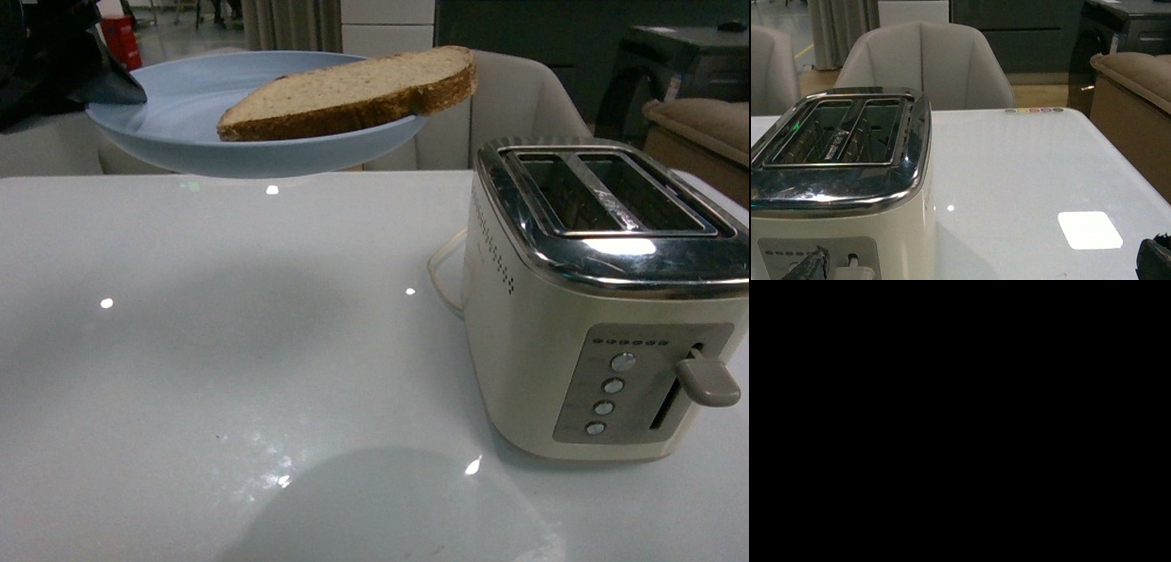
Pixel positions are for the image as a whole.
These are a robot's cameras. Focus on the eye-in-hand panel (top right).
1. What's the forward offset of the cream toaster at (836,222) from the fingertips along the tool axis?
12.2 cm
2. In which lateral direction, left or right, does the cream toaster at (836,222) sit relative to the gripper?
left
